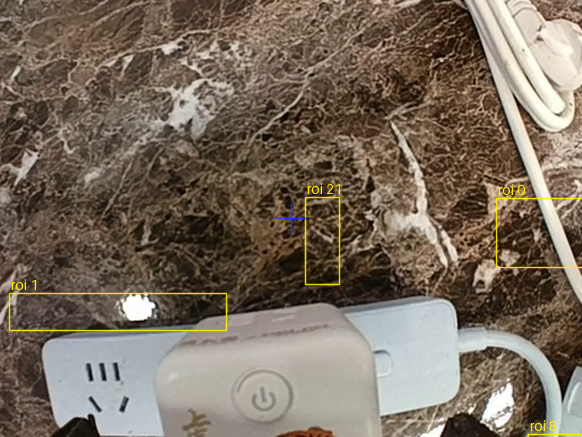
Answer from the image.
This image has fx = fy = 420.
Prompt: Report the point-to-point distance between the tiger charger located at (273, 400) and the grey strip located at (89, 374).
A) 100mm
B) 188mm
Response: A

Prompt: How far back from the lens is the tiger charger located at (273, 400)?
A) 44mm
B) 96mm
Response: B

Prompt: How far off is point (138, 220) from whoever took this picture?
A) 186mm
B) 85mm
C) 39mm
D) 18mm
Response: A

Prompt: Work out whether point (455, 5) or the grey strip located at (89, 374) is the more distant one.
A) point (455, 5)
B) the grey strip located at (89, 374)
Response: A

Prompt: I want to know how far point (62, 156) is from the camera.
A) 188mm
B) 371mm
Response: A

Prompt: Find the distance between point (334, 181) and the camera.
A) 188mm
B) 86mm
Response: A

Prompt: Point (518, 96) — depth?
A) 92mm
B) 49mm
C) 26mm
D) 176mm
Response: D

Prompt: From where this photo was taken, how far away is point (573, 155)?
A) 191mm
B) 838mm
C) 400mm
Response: A

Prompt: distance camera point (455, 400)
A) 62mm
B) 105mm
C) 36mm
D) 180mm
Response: D

